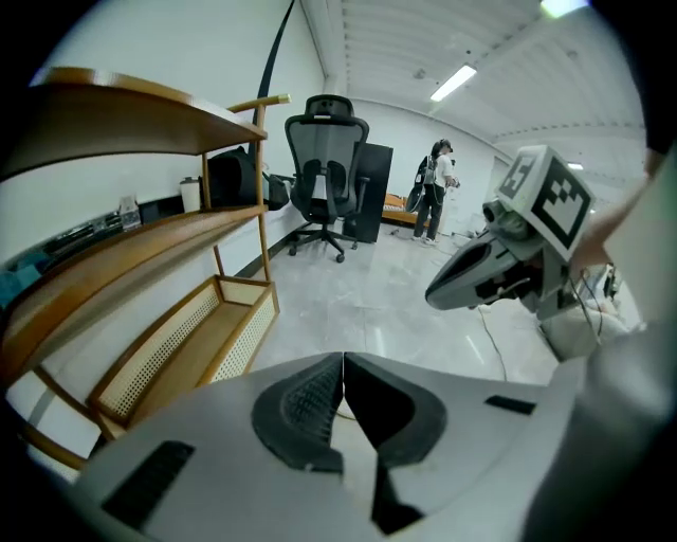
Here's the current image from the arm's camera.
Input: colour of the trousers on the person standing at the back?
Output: Dark, black or dark grey
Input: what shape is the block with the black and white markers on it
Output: It's a cube.
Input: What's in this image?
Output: A fisheye gripper view of a bright room with a wooden shelf on the left, an office chair, someone standing at the back, and another gripper with a marker cube on the right.
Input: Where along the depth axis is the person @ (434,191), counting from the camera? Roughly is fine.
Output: 180cm.
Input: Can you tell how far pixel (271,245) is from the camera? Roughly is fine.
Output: Maybe 115cm.
